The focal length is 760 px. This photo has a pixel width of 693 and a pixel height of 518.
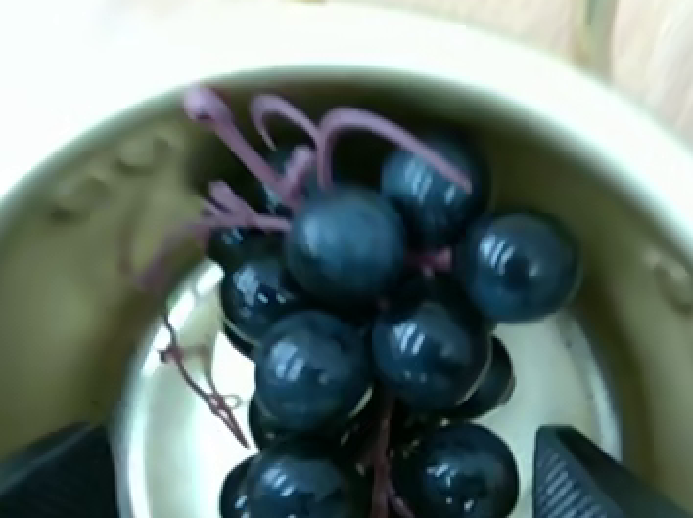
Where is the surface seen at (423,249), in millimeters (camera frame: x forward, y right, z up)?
(106, 11, 1)

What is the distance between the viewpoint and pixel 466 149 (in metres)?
0.102

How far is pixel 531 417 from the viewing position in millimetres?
156

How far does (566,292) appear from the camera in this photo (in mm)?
96

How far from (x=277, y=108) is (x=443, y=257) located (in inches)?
1.22

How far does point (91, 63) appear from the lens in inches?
7.14

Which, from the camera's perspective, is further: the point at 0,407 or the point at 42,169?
the point at 0,407

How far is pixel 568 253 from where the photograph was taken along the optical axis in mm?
95

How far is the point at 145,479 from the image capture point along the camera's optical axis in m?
0.173

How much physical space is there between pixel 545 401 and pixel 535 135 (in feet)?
0.252

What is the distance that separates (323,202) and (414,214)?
0.012 metres

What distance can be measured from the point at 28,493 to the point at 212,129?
0.180 ft

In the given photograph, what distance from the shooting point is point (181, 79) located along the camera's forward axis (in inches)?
4.10

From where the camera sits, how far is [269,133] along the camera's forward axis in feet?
0.367

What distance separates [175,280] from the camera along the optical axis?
0.168m

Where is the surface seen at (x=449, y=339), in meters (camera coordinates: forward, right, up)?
(0.100, 0.014, -0.011)

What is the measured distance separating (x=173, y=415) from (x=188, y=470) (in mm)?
13

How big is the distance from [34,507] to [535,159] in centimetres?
7.8

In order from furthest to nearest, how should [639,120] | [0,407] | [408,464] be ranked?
[0,407] > [408,464] > [639,120]

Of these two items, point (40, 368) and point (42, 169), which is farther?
point (40, 368)

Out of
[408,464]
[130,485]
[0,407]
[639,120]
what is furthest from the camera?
[130,485]

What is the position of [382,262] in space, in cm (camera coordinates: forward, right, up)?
(10.1, 0.5, 0.0)

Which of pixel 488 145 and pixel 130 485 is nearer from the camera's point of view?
pixel 488 145
